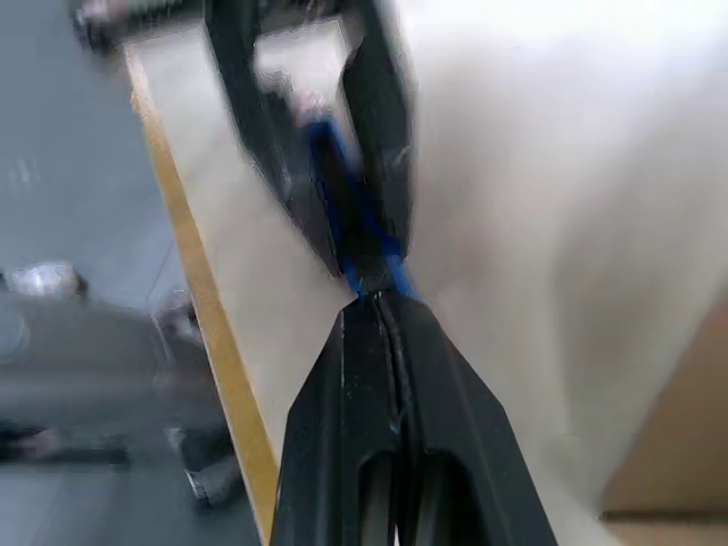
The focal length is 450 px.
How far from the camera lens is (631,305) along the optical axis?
0.117 meters

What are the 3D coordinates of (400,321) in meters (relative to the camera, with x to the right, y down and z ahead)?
(0.007, 0.008, 0.074)

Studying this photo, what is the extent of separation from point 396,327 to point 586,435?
63 millimetres

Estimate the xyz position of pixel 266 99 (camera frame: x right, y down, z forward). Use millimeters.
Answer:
(-20, -38, 99)

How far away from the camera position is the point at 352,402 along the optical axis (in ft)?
0.201

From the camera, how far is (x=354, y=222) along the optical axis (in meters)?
0.115

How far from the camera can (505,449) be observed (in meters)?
0.060

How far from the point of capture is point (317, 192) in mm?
102

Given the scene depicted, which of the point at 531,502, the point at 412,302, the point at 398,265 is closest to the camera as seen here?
the point at 531,502

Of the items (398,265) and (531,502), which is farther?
(398,265)

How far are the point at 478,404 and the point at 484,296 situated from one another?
6.2 cm

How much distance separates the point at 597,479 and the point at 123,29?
15.9 cm

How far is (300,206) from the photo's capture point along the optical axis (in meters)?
0.101

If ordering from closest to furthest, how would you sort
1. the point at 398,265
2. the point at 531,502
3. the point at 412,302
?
the point at 531,502 < the point at 412,302 < the point at 398,265

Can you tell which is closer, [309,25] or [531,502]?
[531,502]

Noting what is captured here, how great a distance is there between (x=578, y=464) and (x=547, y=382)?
0.063 feet

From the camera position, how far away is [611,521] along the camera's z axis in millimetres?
94

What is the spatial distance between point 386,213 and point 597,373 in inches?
2.57

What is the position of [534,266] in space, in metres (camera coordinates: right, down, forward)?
(0.050, -0.001, 0.125)

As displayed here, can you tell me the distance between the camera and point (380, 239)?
113mm

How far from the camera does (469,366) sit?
2.74 inches

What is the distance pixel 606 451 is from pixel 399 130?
88mm

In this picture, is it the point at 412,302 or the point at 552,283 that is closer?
the point at 412,302
